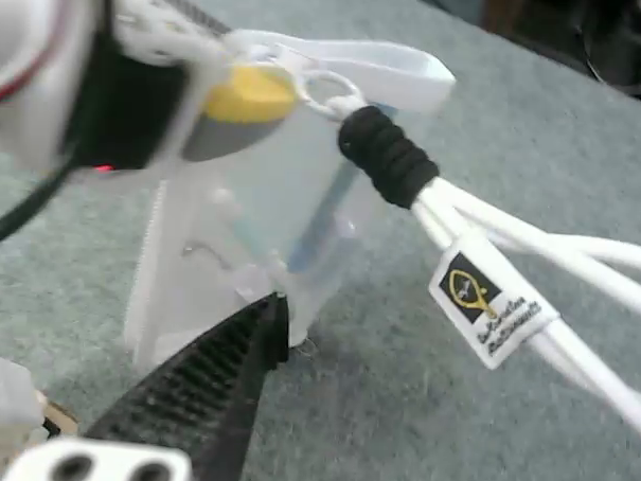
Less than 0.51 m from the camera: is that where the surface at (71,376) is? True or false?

true

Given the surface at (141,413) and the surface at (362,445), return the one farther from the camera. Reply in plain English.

The surface at (362,445), it's more distant.

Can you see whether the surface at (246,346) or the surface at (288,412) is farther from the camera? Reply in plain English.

The surface at (288,412) is the more distant one.

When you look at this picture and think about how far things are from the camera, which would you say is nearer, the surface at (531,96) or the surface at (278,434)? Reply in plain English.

The surface at (278,434).

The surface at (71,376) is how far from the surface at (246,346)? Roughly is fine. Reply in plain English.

It comes to 0.27 m.

